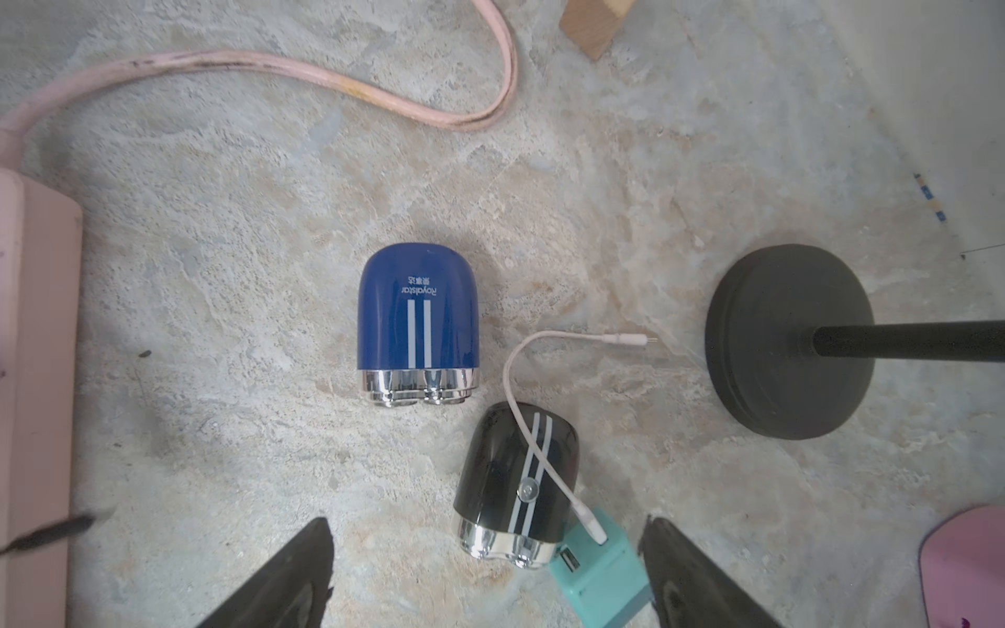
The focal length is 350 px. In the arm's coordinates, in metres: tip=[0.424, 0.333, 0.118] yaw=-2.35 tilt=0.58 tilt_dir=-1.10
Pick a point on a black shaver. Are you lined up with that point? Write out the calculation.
Black shaver: pixel (517, 478)
Going straight down, the gripper lands at: (453, 450)
Offset right in the image ≈ 0.026 m
Offset up in the image ≈ -0.005 m
Image right, in the arm's axes = (cos(yaw), sin(yaw)) = (cos(-2.35), sin(-2.35)) = (-0.703, -0.711)
Image up, in the arm's axes = (-sin(yaw), cos(yaw)) = (0.711, -0.703)
Move = offset right * image right + offset up * image up = 0.026 * (-0.703, -0.711) + (-0.005) * (0.711, -0.703) = (-0.022, -0.015) m
Target = tip + move = (0.424, 0.333) + (-0.022, -0.015) = (0.402, 0.318) m
Distance to move = sqrt((-0.022)^2 + (-0.015)^2) = 0.027 m
Lined up (within 0.02 m)? 0.027 >= 0.02, so no
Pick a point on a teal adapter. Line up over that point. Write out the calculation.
Teal adapter: pixel (599, 571)
Going straight down, the gripper lands at: (453, 450)
Offset right in the image ≈ 0.065 m
Offset up in the image ≈ -0.046 m
Image right, in the arm's axes = (cos(yaw), sin(yaw)) = (cos(-2.35), sin(-2.35)) = (-0.703, -0.711)
Image up, in the arm's axes = (-sin(yaw), cos(yaw)) = (0.711, -0.703)
Move = offset right * image right + offset up * image up = 0.065 * (-0.703, -0.711) + (-0.046) * (0.711, -0.703) = (-0.078, -0.014) m
Target = tip + move = (0.424, 0.333) + (-0.078, -0.014) = (0.346, 0.319) m
Distance to move = sqrt((-0.078)^2 + (-0.014)^2) = 0.079 m
Lined up before the move (within 0.02 m)? 0.079 >= 0.02, so no
